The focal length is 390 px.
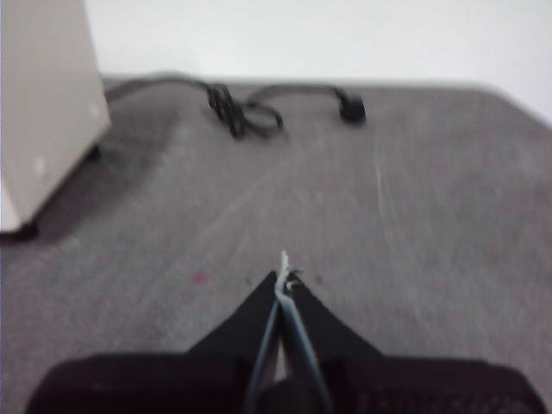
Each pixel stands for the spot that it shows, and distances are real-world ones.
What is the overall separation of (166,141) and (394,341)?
0.35 m

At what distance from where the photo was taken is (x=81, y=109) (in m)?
0.37

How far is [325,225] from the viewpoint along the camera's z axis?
0.34 m

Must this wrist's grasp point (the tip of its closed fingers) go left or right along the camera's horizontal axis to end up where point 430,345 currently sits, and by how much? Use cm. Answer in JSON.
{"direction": "right", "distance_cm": 9.1}

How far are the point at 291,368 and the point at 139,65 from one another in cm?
70.9

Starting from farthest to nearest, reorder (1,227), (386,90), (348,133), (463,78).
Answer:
1. (463,78)
2. (386,90)
3. (348,133)
4. (1,227)

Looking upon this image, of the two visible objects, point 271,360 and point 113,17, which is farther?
point 113,17

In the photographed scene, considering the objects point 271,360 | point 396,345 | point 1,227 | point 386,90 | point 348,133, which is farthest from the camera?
point 386,90

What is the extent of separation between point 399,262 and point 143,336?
0.625 ft

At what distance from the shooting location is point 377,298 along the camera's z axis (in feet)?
0.89

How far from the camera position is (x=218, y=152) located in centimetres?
45.2

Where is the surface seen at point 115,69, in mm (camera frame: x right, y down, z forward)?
(-301, -245, 701)

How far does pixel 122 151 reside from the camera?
1.463 ft

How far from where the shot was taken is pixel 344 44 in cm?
66.7

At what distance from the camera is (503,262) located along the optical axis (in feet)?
1.00

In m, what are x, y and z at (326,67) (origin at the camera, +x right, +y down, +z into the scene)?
(0.077, -0.244, 0.689)

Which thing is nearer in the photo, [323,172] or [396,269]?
[396,269]

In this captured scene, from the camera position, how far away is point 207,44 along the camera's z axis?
0.67 metres

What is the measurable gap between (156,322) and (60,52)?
241 mm

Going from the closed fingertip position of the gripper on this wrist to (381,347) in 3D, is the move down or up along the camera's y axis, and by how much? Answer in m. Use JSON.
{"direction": "down", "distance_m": 0.061}

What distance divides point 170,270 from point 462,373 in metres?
0.26

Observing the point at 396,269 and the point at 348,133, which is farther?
the point at 348,133

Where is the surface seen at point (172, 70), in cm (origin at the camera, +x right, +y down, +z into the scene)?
(-19.7, -24.3, 69.9)

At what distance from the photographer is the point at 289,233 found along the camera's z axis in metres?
0.33

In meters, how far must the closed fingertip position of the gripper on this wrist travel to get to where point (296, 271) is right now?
0.16

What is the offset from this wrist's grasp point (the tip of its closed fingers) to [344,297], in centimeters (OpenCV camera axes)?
(4.3, 3.8, 13.8)

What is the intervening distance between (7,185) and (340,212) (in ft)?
0.84
